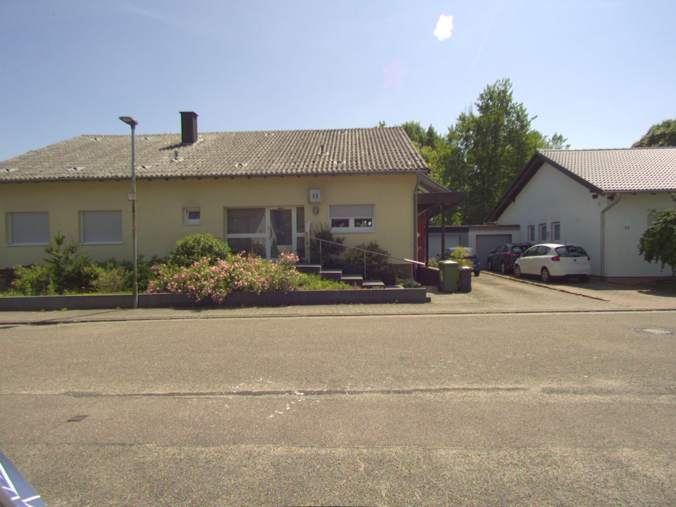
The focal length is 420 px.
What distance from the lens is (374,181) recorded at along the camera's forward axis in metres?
14.9

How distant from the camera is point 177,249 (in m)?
15.2

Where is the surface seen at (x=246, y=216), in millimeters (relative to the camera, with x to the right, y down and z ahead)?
(-3403, -1319, 15568)

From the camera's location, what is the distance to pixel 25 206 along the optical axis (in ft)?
50.4

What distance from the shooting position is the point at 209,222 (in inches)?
595

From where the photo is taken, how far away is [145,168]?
15.3 m

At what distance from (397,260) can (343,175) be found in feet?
11.4

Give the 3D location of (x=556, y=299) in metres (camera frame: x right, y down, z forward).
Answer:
(6.11, 1.26, 11.88)

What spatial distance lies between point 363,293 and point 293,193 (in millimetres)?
5263

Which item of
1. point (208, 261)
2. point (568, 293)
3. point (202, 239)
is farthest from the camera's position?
point (568, 293)

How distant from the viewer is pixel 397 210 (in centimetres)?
1489

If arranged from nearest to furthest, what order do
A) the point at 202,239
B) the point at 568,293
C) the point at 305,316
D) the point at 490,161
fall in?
the point at 305,316 → the point at 202,239 → the point at 568,293 → the point at 490,161

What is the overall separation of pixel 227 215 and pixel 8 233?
27.0 ft

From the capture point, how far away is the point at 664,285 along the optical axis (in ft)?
47.0

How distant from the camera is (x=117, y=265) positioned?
13740 mm

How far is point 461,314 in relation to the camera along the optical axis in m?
9.55

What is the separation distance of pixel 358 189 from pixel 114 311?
336 inches

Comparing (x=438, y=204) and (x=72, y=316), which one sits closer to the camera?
(x=72, y=316)

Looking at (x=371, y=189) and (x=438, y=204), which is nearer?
(x=371, y=189)

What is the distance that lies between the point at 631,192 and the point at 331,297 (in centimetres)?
1356

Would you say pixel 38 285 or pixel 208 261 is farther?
pixel 38 285

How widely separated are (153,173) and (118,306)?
5.62 meters

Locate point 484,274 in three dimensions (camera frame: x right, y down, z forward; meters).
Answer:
(7.61, 1.07, 22.07)
